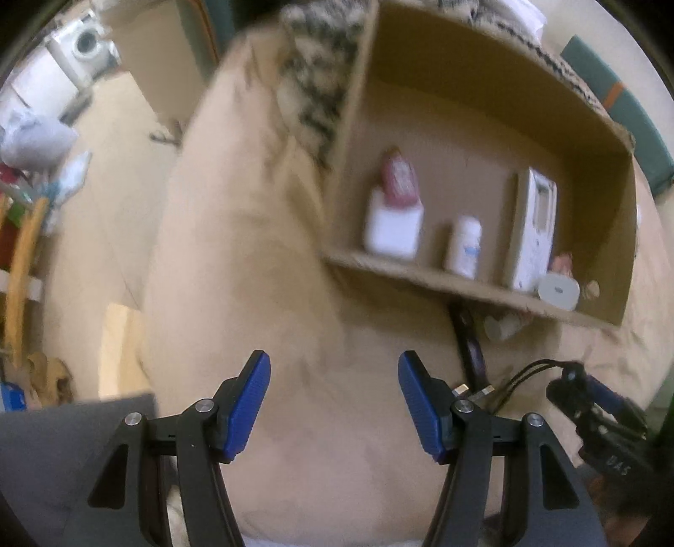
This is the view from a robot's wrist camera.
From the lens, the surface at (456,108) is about 186 mm away.
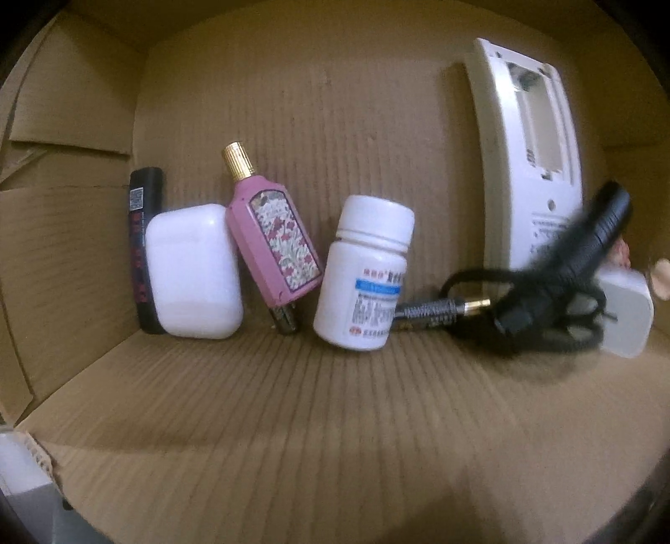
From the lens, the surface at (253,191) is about 74 mm away.
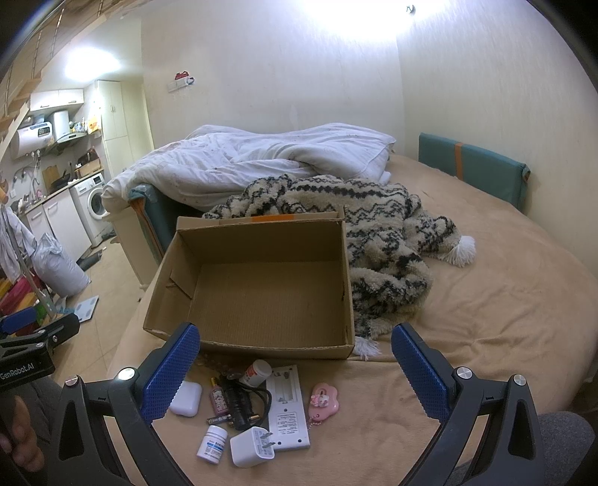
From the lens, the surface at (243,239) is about 372 mm away.
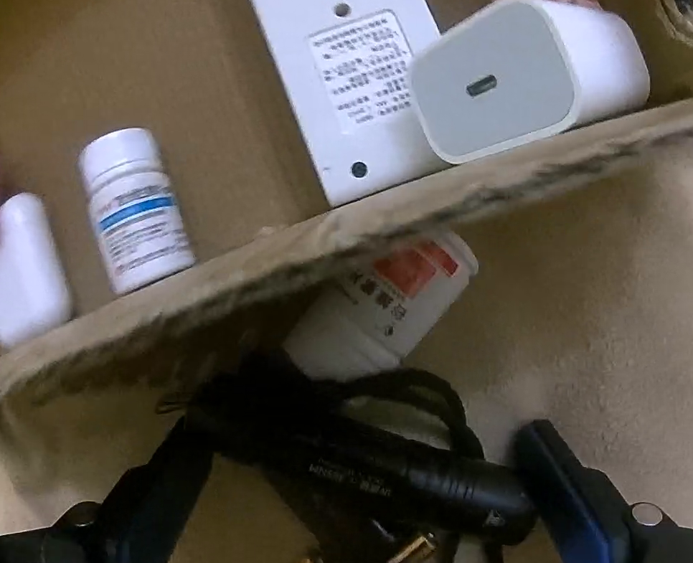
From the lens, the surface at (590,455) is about 92 mm away.
